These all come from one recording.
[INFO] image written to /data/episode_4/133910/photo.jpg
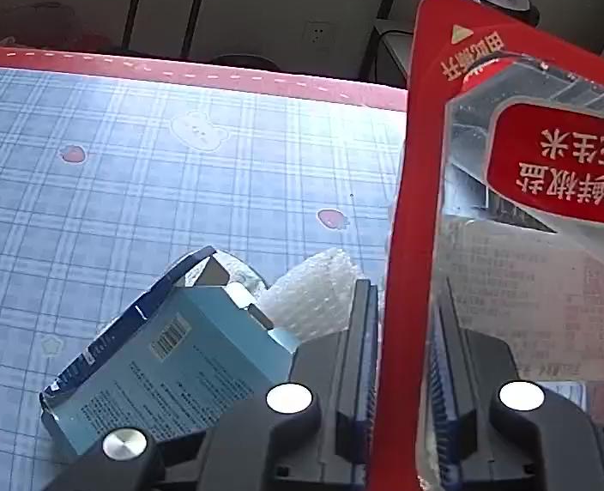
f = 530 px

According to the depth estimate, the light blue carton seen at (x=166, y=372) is 323 mm from the camera.
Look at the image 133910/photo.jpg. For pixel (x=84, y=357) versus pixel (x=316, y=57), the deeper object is pixel (x=316, y=57).
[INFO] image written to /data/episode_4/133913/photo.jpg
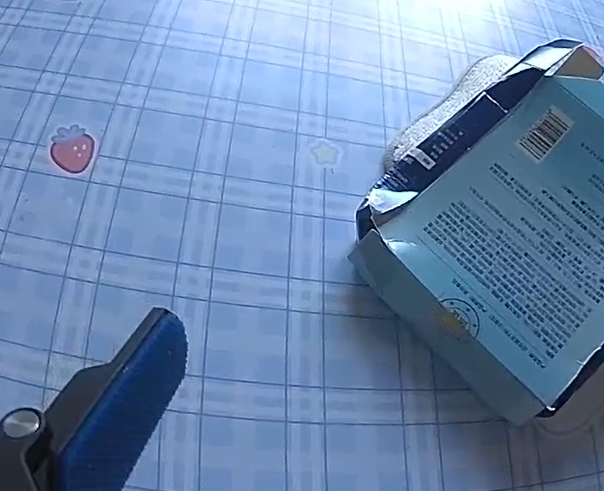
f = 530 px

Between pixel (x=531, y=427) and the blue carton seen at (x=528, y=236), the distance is 93 mm.
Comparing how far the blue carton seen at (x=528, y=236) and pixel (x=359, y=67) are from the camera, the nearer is the blue carton seen at (x=528, y=236).
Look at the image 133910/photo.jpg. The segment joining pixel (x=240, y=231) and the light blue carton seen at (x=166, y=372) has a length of 180 mm.
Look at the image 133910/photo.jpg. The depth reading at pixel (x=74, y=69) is 575 mm.
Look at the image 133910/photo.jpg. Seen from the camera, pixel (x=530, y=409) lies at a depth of 72 mm.
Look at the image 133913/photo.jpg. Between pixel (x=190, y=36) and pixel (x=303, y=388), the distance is 213 mm.
